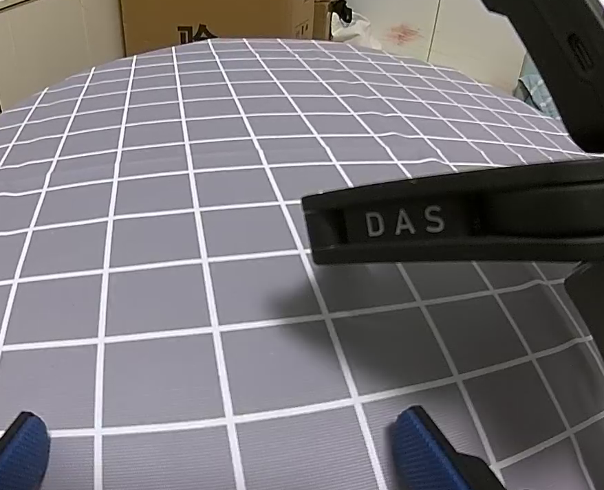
pixel 208,279 depth estimate ... 14.3 cm.
pixel 455,198/pixel 190,314 closer to camera ... Pixel 455,198.
pixel 115,362 distance to camera ... 11.2 cm.
